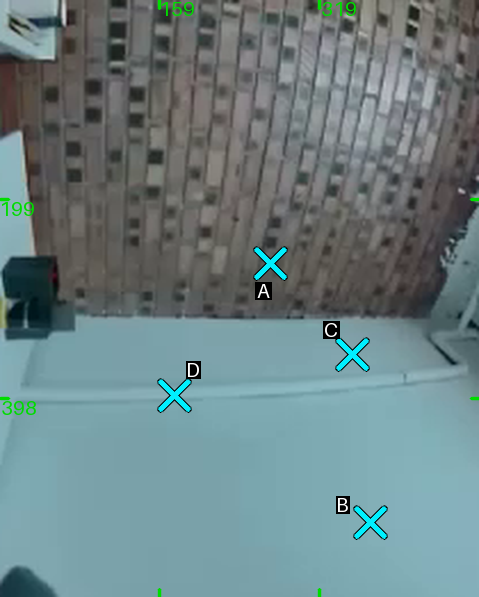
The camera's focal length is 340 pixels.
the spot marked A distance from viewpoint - 48in
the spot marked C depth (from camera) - 50in
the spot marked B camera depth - 30in
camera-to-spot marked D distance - 36in
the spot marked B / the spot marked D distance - 23in
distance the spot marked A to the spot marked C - 18in
